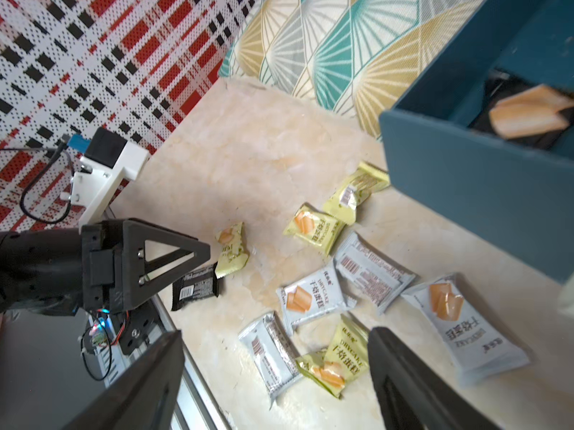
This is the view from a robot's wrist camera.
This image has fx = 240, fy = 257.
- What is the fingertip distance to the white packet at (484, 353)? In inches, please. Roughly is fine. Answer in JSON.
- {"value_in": 9}
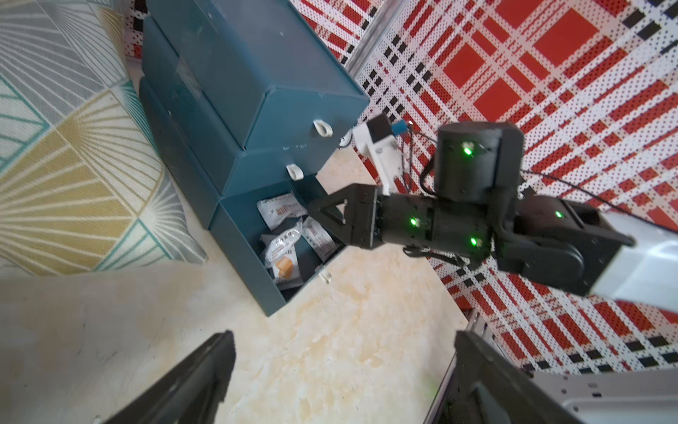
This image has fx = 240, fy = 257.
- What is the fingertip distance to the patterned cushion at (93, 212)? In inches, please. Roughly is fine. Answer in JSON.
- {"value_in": 8}
